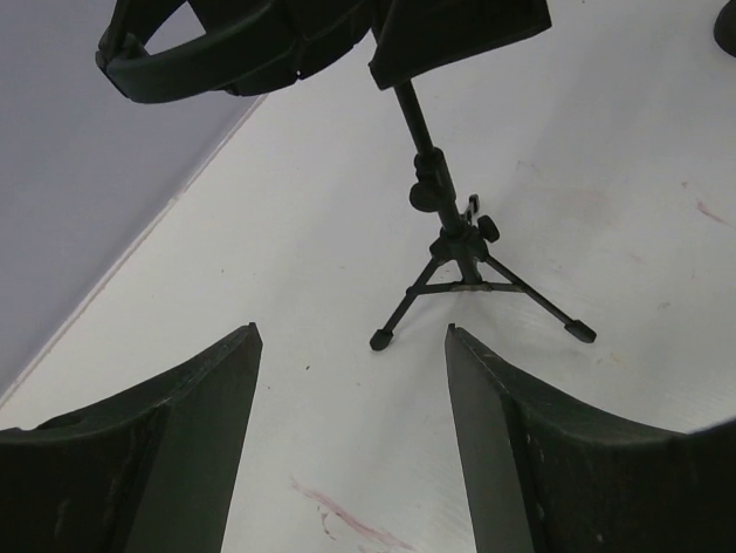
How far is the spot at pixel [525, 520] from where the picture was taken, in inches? 3.0 in from the camera.
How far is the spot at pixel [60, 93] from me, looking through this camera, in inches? It's about 18.3 in away.
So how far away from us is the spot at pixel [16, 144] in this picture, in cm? Looks like 45.0 cm.
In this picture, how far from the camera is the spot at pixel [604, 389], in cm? That's 34.1 cm.
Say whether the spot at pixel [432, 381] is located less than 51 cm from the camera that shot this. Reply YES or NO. YES
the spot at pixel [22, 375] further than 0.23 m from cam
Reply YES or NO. YES
